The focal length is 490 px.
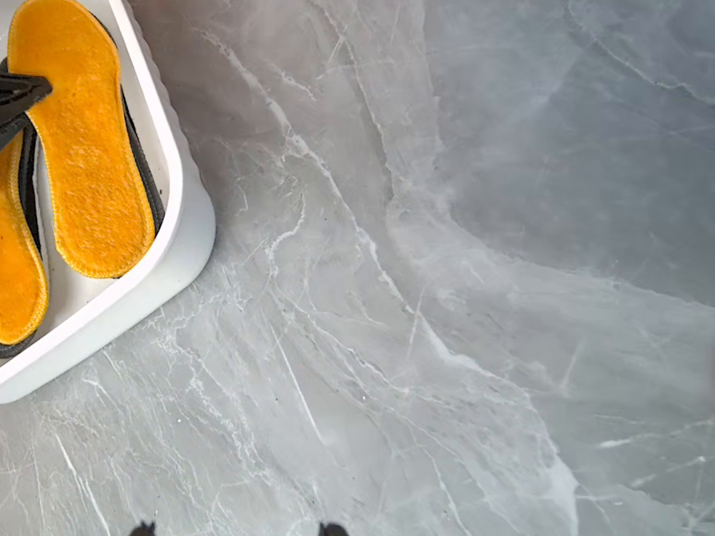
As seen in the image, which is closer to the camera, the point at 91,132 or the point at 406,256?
the point at 406,256

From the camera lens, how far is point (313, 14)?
0.333 m

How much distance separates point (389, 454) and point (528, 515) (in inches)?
2.46

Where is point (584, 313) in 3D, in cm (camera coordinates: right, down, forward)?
(9.9, 2.0, 25.8)

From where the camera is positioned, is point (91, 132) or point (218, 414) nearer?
point (218, 414)

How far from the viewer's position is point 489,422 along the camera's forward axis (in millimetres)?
255

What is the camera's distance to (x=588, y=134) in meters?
0.277

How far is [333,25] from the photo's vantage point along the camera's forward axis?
32.7 cm

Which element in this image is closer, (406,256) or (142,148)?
(406,256)

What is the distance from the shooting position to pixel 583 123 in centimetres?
27.8

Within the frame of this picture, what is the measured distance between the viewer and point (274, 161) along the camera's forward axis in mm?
314

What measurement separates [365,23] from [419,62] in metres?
0.047

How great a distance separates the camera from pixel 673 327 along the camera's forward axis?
25.0 centimetres

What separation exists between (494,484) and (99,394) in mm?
243

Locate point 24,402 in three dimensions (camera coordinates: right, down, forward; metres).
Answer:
(-0.248, 0.095, 0.317)

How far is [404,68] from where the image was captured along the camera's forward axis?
30.8 centimetres

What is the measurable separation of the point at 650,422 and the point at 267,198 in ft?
0.706
